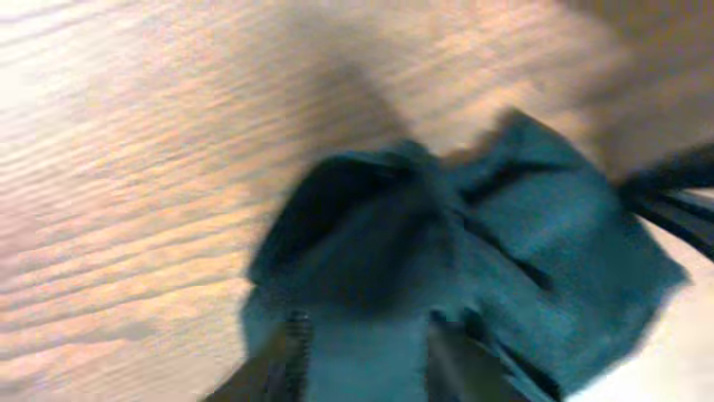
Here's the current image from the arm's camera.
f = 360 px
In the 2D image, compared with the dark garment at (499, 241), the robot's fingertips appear lower.
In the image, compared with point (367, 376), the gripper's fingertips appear higher.
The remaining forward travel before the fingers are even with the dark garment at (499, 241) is 0.092 meters.
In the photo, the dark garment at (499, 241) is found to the right of the gripper.
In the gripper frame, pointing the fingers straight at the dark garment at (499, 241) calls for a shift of 0.075 meters to the right and 0.031 meters down.
